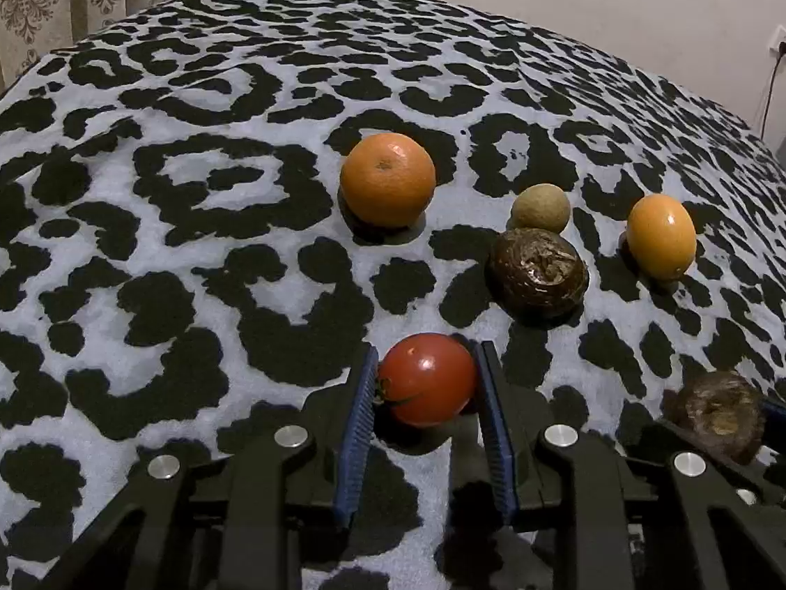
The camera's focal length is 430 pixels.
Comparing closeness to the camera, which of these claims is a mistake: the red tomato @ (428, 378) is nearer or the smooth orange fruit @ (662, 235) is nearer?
The smooth orange fruit is nearer.

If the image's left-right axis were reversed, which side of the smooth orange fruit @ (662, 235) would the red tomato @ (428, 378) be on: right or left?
Right.

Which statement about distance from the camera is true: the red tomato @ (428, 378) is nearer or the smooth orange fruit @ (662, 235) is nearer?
The red tomato is nearer.

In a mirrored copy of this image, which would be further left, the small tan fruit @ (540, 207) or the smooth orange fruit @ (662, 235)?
The smooth orange fruit.

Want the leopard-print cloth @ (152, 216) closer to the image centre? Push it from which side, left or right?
Left.

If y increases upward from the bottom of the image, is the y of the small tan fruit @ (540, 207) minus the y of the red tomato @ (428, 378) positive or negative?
Positive.

